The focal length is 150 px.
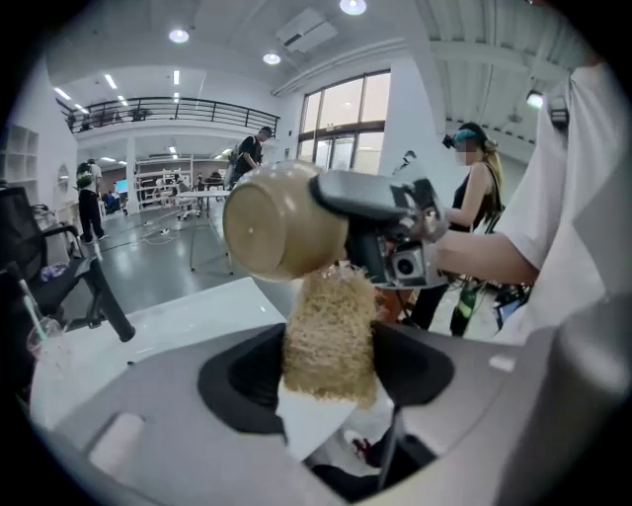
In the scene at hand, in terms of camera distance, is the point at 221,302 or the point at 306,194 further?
the point at 221,302

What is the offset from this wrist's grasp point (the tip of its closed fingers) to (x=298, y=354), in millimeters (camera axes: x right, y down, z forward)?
(-23, 6, -36)

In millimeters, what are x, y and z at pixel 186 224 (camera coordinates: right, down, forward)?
(-2568, -465, 2163)

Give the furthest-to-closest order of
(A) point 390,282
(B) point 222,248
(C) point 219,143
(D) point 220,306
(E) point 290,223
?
(C) point 219,143, (B) point 222,248, (D) point 220,306, (A) point 390,282, (E) point 290,223

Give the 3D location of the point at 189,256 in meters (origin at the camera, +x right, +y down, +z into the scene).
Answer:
(-1.480, 0.073, 1.300)

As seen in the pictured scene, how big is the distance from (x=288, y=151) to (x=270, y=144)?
3.169ft

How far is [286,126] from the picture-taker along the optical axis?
4.81 metres

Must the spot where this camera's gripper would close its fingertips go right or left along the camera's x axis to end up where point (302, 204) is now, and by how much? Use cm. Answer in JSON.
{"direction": "left", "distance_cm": 2.0}

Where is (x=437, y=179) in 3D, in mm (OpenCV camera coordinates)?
(2247, -1397, 2364)

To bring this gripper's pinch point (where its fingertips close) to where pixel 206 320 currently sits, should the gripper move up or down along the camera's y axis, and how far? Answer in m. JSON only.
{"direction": "down", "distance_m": 0.106}

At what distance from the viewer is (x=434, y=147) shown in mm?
2229

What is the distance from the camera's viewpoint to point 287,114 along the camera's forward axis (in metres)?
4.61

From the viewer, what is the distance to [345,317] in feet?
0.26

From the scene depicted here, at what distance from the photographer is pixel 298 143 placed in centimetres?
507.1

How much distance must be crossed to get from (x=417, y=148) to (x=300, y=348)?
3.75 meters

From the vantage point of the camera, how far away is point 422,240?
0.13 meters

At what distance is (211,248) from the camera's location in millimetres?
1546

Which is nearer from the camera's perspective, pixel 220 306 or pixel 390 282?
pixel 390 282

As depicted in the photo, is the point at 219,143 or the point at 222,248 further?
the point at 219,143

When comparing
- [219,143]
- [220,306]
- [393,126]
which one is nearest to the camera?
[220,306]

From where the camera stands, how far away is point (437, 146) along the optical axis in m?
2.17

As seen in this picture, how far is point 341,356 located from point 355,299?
0.03 m

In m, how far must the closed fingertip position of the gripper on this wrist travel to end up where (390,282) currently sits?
0.08

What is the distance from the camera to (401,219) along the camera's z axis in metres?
0.11

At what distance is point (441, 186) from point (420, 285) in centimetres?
338.3

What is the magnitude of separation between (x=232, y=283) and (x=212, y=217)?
3.24 metres

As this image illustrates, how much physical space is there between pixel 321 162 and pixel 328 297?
18.246 feet
